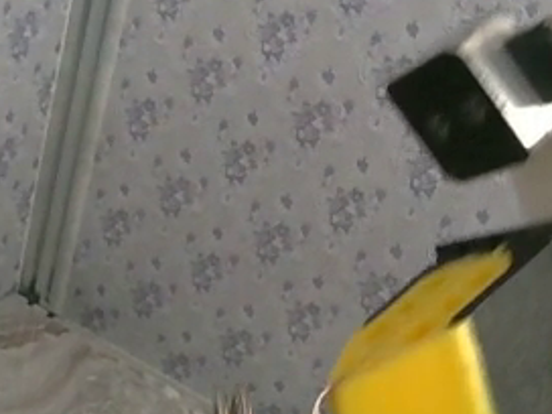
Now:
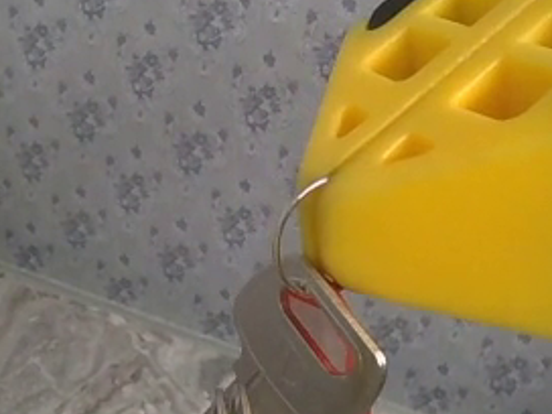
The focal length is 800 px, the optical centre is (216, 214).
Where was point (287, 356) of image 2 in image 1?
moved
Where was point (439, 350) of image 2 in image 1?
out of view
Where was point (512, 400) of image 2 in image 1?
out of view
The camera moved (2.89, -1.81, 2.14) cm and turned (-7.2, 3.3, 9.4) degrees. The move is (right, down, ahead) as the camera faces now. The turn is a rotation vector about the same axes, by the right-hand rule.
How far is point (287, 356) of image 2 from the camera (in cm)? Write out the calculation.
In image 1: it moved, so can't triangulate
Depth ≈ 11.4 cm
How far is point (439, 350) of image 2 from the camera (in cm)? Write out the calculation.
In image 1: out of view, so can't triangulate
Depth ≈ 77.7 cm
